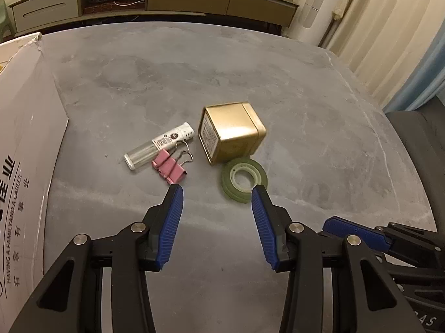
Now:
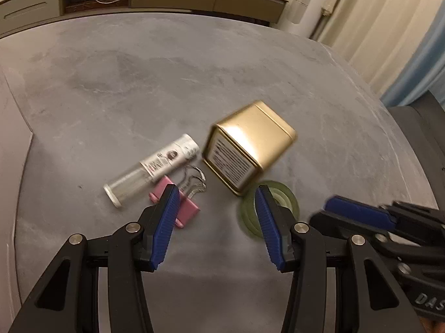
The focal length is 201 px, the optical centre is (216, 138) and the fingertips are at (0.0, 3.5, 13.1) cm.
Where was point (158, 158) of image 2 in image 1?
[164, 137]
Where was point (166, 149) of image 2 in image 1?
[170, 131]
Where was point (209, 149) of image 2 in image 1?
[199, 132]
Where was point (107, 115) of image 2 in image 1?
[128, 107]
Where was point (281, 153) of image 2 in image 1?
[255, 140]
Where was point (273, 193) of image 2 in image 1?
[247, 168]
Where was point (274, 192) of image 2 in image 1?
[247, 167]
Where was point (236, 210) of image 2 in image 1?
[217, 178]
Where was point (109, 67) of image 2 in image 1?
[129, 69]
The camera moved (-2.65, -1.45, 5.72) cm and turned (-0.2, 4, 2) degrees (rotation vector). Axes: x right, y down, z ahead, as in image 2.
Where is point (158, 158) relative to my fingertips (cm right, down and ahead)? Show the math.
In image 1: (164, 137)
Lens distortion: small
Corrected for the turn = (164, 137) rotated by (0.2, -4, -2) degrees = (149, 138)
Shift in y = 138 - 158 = -20 px
Pixels from centre = 138 - 138 = 0 px
Depth = (focal length * move down - pixels from centre * move ahead) / shift = (201 * (-1.45) - 0 * 5.72) / (-20) = (-291.45 - 0) / (-20) = -291.45 / (-20) = 14.6 cm
Right of the camera ≈ -4.4 cm
Down from the camera ≈ 1.5 cm
From the fingertips = (right, down, depth) - fingertips = (-4.4, 1.5, 14.6) - (0.0, 3.5, 13.1) = (-4.4, -2.0, 1.5) cm
Would the fingertips close on that exact spot? no
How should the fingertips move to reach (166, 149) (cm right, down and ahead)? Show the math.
In image 1: (170, 131)
Lens distortion: small
Corrected for the turn = (170, 131) rotated by (0.2, -4, -2) degrees = (155, 132)
Shift in y = 132 - 149 = -17 px
Pixels from centre = 132 - 138 = -6 px
Depth = (focal length * move down - pixels from centre * move ahead) / shift = (201 * (-1.45) - (-6) * 5.72) / (-17) = (-291.45 - (-34.32)) / (-17) = -257.13 / (-17) = 15.1 cm
Right of the camera = (x - centre x) * depth / focal length = (166 - 216) * 15.1 / 201 = -3.8 cm
Down from the camera = (y - centre y) * depth / focal length = (149 - 138) * 15.1 / 201 = 0.8 cm
From the fingertips = (right, down, depth) - fingertips = (-3.8, 0.8, 15.1) - (0.0, 3.5, 13.1) = (-3.8, -2.7, 2.0) cm
Would the fingertips close on that exact spot? no
